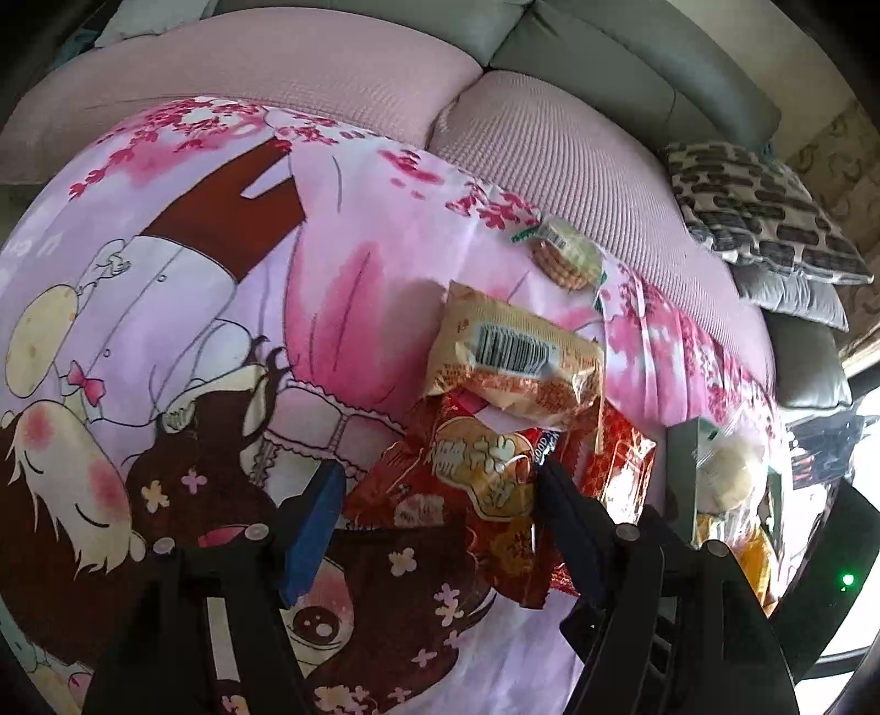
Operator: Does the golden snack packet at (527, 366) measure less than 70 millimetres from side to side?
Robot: yes
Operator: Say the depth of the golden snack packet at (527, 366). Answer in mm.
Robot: 138 millimetres
